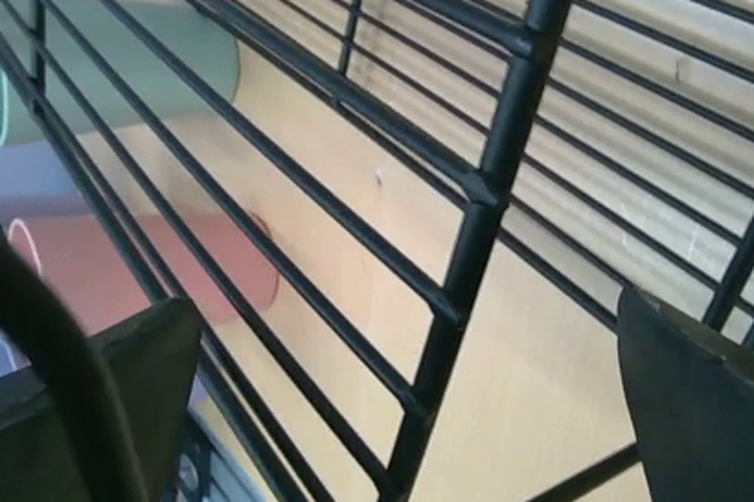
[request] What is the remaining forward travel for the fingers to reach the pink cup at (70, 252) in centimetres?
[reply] 13.5 centimeters
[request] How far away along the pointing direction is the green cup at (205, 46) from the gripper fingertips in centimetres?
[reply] 26.3 centimeters
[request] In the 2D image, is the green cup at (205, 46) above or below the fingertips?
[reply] Above
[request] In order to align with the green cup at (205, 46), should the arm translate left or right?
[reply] Left
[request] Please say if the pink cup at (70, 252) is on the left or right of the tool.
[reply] Left
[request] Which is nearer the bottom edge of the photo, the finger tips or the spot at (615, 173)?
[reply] The finger tips
